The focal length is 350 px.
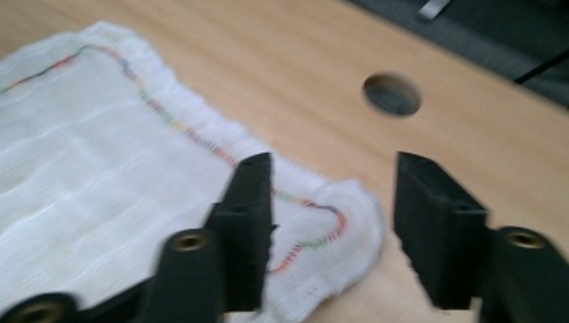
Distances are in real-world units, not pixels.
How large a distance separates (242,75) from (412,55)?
156 millimetres

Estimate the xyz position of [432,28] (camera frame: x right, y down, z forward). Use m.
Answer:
(0.623, -0.561, 1.439)

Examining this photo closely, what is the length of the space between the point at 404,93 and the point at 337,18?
103mm

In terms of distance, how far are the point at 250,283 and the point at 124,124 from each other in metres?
0.203

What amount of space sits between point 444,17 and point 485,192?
1.521 metres

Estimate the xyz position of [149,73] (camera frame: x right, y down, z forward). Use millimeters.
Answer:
(-101, -66, 270)

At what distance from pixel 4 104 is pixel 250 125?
6.46 inches

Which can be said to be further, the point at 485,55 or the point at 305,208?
the point at 485,55

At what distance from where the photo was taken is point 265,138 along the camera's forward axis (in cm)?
24.8

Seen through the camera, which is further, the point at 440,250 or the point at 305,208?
the point at 305,208

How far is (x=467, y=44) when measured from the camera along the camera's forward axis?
4.611 feet

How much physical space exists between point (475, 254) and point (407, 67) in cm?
26.4

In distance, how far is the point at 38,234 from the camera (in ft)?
0.655

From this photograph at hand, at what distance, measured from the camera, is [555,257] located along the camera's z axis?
5.9 cm

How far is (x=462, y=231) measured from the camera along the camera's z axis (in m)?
0.068

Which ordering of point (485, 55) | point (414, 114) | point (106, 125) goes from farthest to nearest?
point (485, 55), point (414, 114), point (106, 125)

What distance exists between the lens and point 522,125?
0.278m

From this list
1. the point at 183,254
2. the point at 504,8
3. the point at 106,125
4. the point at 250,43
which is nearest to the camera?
the point at 183,254

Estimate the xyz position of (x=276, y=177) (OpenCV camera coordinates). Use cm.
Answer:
(-0.5, 1.1, 23.2)

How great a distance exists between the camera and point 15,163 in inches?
8.72

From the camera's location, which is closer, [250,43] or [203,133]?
[203,133]

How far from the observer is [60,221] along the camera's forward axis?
0.673 feet

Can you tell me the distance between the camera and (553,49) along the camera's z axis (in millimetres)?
1450
